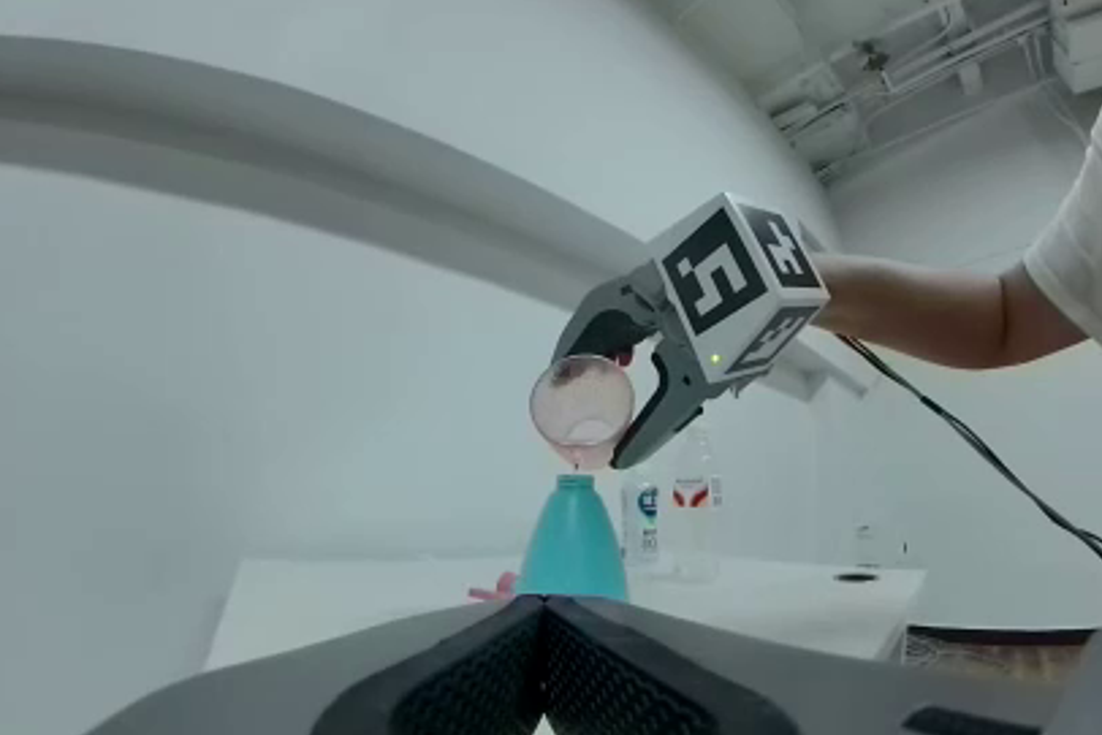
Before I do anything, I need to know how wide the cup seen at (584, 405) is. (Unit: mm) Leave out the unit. 82
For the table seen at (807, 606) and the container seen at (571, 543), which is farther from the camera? table
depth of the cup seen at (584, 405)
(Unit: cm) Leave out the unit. 30.7
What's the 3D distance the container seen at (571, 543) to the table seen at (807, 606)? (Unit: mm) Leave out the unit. 361
